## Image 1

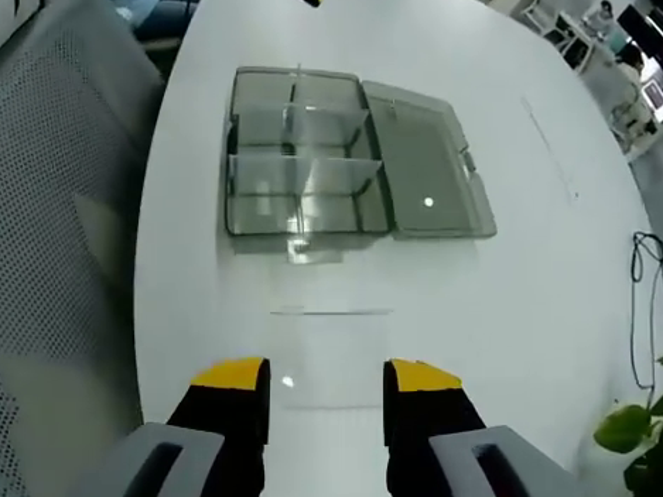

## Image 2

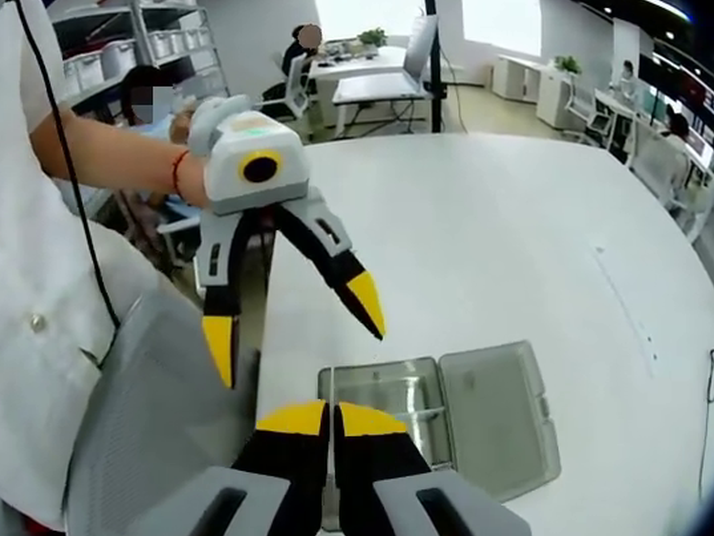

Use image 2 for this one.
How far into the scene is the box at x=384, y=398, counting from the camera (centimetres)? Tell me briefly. It's roughly 27.4 cm from the lens.
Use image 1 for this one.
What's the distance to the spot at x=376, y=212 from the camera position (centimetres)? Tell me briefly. It's about 23.0 cm away.
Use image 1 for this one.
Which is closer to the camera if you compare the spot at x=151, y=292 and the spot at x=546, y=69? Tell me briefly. Should be the spot at x=151, y=292.
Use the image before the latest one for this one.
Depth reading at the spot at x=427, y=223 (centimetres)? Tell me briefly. Close to 23.9 cm.
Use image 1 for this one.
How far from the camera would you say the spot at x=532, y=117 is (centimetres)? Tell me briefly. Depth: 40.7 cm.
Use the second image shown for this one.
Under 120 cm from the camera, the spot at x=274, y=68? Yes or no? no
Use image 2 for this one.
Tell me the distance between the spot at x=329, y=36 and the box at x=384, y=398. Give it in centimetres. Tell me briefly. Somewhere around 465.5 cm.
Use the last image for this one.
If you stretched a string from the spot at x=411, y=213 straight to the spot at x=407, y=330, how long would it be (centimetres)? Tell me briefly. They're about 22.3 cm apart.
